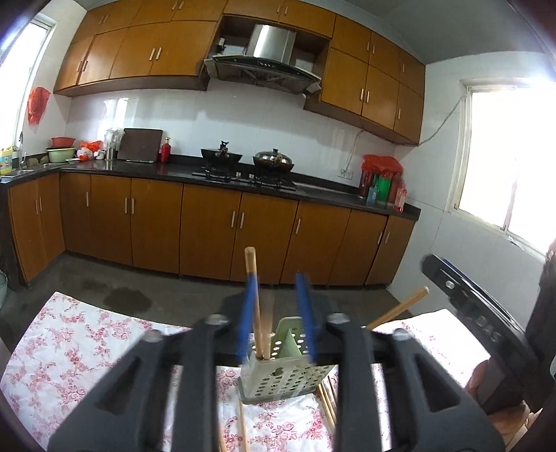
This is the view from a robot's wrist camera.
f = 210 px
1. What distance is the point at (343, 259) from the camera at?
164.8 cm.
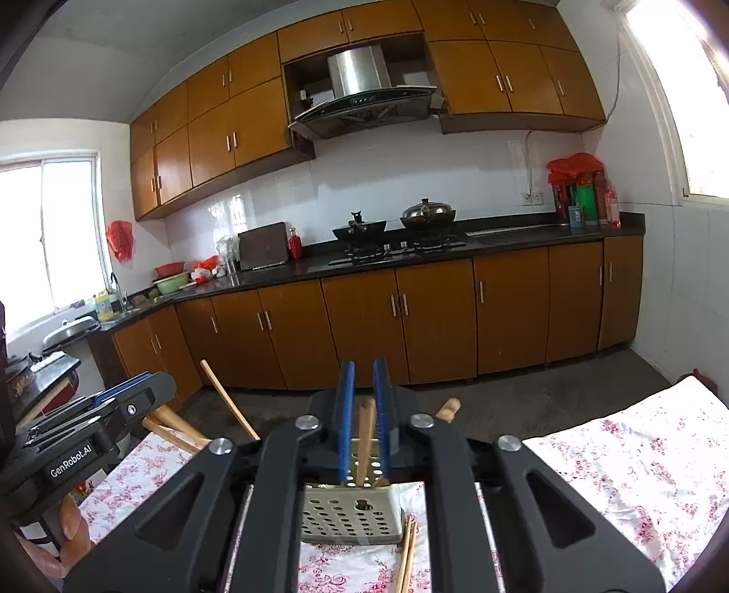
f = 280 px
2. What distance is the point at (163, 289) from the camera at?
191.7 cm.
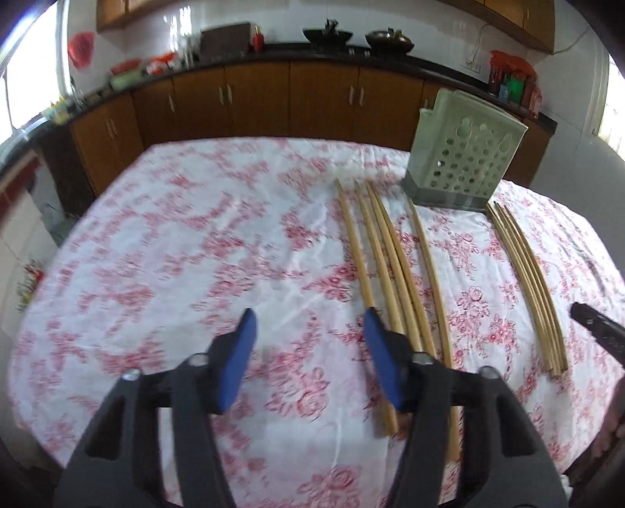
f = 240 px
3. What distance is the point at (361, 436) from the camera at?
11.2 cm.
